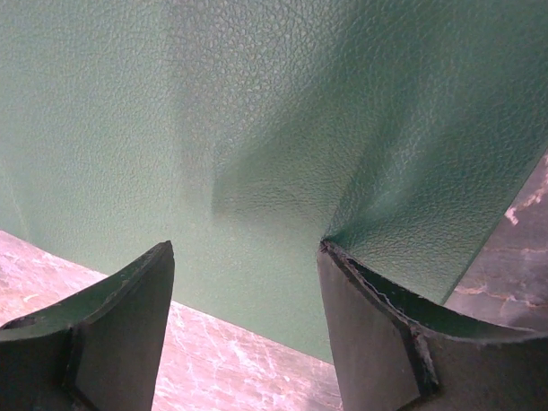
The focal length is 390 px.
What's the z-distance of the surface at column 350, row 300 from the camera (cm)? Roughly 10.5 centimeters.
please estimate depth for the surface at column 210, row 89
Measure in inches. Roughly 5.1 inches.
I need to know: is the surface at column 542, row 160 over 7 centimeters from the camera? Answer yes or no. Yes.
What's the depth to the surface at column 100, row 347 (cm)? Roughly 7.4 centimeters.
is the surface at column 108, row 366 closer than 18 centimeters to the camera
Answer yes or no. Yes.
